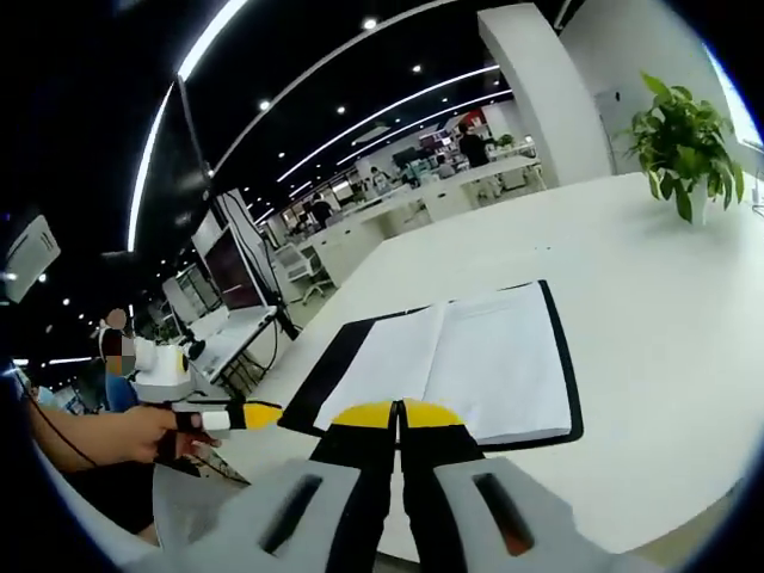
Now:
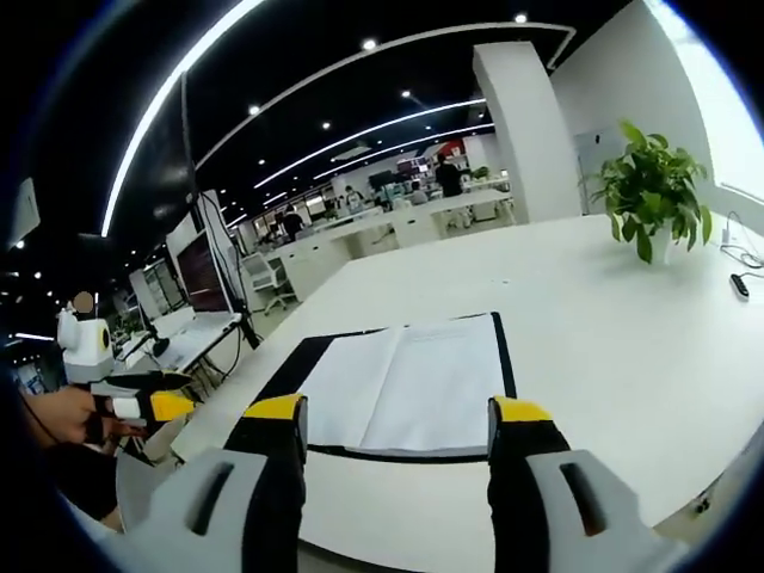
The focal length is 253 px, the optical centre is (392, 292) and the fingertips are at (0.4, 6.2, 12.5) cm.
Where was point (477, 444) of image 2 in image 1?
[540, 427]
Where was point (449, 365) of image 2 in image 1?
[500, 340]
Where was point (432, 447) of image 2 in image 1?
[488, 434]
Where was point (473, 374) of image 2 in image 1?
[526, 347]
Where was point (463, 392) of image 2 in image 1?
[519, 368]
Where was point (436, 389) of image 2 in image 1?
[489, 367]
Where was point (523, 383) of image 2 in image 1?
[578, 354]
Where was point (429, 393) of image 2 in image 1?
[482, 372]
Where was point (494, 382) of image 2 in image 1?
[549, 354]
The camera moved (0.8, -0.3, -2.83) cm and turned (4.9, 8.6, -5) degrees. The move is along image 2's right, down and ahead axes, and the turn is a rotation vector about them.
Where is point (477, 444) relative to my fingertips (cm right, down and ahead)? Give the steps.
Same point in image 1: (540, 427)
Lens distortion: too large to triangulate
Estimated depth ≈ 23.5 cm
Right of the camera ≈ 9.5 cm
Down from the camera ≈ 16.9 cm
Offset = (right, down, depth) - fingertips = (9.5, 16.9, 23.5) - (0.4, 6.2, 12.5) = (9.1, 10.7, 11.0) cm
Between the fingers? no
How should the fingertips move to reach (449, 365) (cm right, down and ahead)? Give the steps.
Same point in image 1: (500, 340)
Lens distortion: small
Corrected for the turn = (500, 340) rotated by (-4.9, -8.6, 5) degrees = (454, 367)
Parallax in x = 454 - 449 = 5 px, too small to triangulate
Estimated depth ≈ 37.5 cm
Right of the camera ≈ 8.9 cm
Down from the camera ≈ 11.4 cm
Offset = (right, down, depth) - fingertips = (8.9, 11.4, 37.5) - (0.4, 6.2, 12.5) = (8.5, 5.2, 25.0) cm
Between the fingers? no
